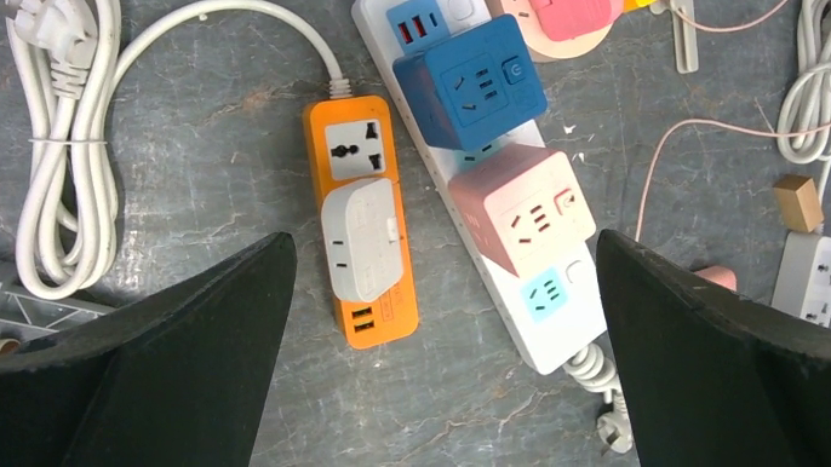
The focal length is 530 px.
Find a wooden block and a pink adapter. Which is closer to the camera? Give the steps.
Wooden block: at (796, 188), depth ≈ 49.3 cm
Pink adapter: at (519, 197), depth ≈ 29.9 cm
Depths: 29.9 < 49.3
Closer: pink adapter
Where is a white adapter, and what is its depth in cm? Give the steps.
Position in the image: (357, 209)
Endpoints: (354, 181), (370, 301)
Size in pixels = √((370 − 354)² + (301 − 181)²) = 121 px
Real size ≈ 6.7 cm
Distance from the camera = focal length × real size / size in pixels = 530 × 6.7 / 121 = 29.3 cm
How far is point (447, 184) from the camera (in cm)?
34.5
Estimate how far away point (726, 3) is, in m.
0.459
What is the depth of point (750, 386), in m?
0.074
